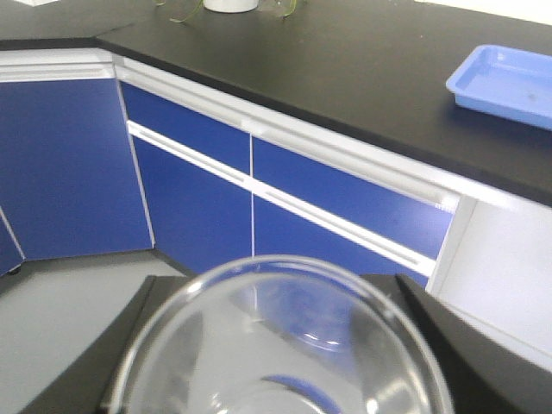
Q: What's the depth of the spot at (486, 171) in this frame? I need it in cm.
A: 55.9 cm
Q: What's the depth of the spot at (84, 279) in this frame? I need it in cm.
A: 133.2 cm
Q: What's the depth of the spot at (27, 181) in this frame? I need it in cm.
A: 110.7 cm
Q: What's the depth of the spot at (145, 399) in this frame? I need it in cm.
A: 8.4 cm
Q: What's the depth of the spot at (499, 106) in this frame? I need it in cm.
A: 63.7 cm
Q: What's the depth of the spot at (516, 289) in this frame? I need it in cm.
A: 104.3 cm
